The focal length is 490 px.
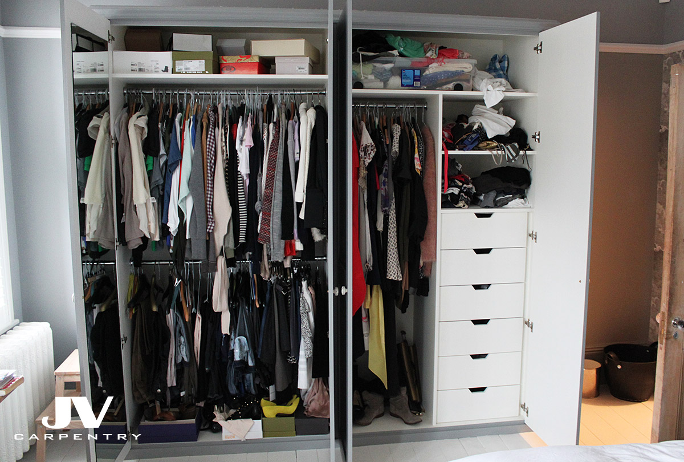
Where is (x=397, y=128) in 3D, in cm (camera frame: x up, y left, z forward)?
(56, -30, 270)

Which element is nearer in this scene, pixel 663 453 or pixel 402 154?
pixel 663 453

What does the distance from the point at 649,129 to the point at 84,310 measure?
12.2 ft

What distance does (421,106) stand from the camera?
2979 millimetres

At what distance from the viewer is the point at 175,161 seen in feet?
8.35

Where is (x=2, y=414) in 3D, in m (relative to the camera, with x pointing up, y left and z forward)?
(-0.90, 1.67, 2.43)

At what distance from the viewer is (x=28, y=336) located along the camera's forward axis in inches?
105

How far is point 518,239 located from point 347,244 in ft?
3.49

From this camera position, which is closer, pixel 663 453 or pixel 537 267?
pixel 663 453

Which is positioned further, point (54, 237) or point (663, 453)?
point (54, 237)

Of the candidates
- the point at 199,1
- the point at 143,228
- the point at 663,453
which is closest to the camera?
the point at 663,453

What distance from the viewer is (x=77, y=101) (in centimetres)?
216

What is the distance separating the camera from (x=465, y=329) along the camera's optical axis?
9.28ft

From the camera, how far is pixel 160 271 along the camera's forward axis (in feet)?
9.87

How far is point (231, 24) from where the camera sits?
8.20 feet

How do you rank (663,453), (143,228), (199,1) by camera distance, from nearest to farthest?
(663,453), (143,228), (199,1)

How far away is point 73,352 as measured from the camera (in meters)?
2.99

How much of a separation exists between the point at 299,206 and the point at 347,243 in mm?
370

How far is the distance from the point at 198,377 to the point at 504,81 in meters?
2.42

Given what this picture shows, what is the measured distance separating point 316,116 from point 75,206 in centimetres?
121

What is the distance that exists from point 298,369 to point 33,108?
7.18ft

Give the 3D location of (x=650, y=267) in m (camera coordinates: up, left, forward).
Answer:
(-0.27, -2.25, 3.61)

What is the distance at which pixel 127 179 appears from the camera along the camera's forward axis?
98.7 inches
